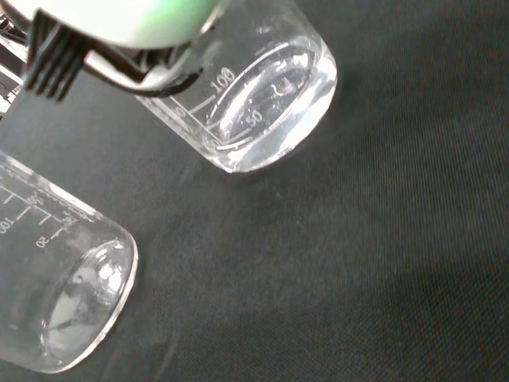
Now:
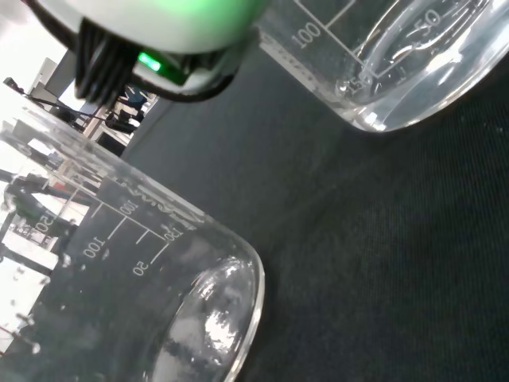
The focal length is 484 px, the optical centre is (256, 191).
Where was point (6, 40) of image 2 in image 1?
out of view
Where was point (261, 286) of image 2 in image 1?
[133, 266]
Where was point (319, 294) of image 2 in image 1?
[168, 279]
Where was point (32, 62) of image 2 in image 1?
out of view
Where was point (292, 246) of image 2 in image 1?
[158, 239]
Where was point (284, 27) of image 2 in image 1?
[162, 102]
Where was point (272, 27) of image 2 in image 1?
[154, 99]
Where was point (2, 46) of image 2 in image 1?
out of view
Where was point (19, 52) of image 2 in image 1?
out of view
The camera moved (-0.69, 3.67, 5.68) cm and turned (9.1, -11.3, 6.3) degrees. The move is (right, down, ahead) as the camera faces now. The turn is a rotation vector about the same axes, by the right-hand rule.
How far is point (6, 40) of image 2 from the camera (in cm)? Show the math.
Same point in image 1: out of view, so can't triangulate
Depth by eye ~ 328.6 cm
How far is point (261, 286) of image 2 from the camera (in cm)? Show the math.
Same point in image 1: (133, 266)
Lens distortion: small
With the camera's turn undone = (133, 266) rotated by (-9.1, 11.3, -6.3) degrees = (241, 352)
Parallax in y = 352 - 286 = 66 px
Pixels from centre = 352 - 191 = 161 px
Depth = (focal length * move down - pixels from centre * move ahead) / parallax = (484 * 3.67 - 161 * 5.68) / 66 = (1776.28 - 914.48) / 66 = 861.8 / 66 = 13.1 cm
